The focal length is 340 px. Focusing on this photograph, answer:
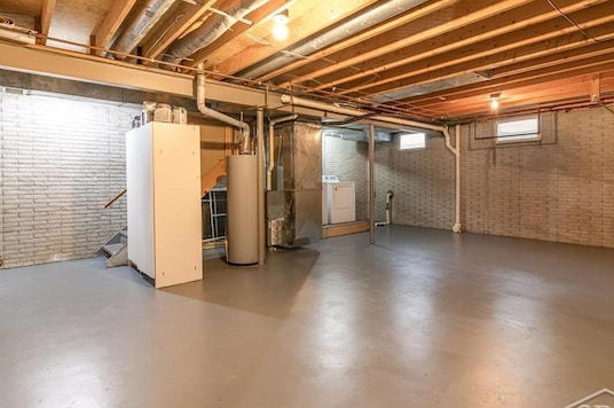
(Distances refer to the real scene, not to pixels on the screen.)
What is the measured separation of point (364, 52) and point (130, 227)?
3717mm

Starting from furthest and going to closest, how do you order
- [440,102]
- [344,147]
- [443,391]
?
1. [344,147]
2. [440,102]
3. [443,391]

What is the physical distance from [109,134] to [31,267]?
2.18 meters

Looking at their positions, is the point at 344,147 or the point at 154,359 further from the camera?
the point at 344,147

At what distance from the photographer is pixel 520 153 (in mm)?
6848

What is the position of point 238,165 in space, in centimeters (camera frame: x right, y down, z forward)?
(-93, -53, 471)

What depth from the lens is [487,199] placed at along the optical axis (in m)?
7.41

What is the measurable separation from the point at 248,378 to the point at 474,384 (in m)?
1.32

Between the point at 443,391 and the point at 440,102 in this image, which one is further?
the point at 440,102

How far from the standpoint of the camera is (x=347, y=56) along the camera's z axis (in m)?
3.75

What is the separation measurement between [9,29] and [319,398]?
12.2 feet

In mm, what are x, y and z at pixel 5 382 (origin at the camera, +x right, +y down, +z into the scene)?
(-1784, 1049, 2107)

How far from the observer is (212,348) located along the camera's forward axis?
2.48 meters

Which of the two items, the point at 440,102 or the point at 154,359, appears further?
the point at 440,102

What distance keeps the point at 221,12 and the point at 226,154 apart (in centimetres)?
360

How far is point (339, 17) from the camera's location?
8.71 ft

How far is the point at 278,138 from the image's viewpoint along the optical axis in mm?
5945

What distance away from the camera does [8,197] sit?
4738 mm

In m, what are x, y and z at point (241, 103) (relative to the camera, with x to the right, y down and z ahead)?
(-0.88, -1.35, 4.59)

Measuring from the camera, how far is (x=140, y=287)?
3.95 m

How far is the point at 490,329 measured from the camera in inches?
107

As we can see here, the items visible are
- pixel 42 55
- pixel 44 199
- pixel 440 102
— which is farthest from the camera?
pixel 440 102

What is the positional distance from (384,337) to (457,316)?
0.80 metres
